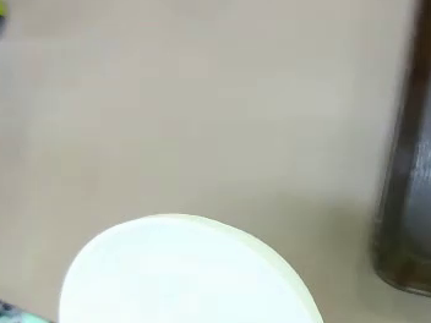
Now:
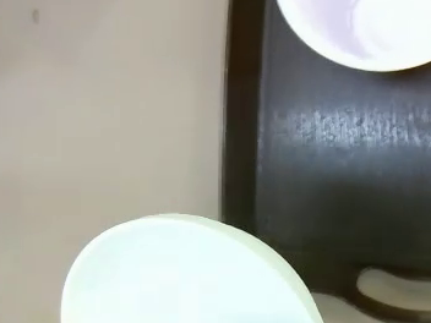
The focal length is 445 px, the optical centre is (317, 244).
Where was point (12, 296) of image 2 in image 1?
[61, 280]
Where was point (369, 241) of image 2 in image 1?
out of view
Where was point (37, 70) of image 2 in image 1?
[144, 25]
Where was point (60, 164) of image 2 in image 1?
[161, 136]
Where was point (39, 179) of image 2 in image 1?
[128, 149]
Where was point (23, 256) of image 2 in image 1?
[87, 235]
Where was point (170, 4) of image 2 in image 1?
out of view
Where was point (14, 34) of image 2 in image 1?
out of view
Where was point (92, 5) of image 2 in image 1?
out of view
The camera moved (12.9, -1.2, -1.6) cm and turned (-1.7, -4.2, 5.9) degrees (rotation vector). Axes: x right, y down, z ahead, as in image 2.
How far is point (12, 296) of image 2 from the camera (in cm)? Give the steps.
Same point in image 1: (61, 280)
Lens distortion: too large to triangulate
Depth by eye ≈ 42.6 cm
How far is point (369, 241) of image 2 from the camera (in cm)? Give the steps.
Same point in image 1: out of view, so can't triangulate
Depth by eye ≈ 31.8 cm
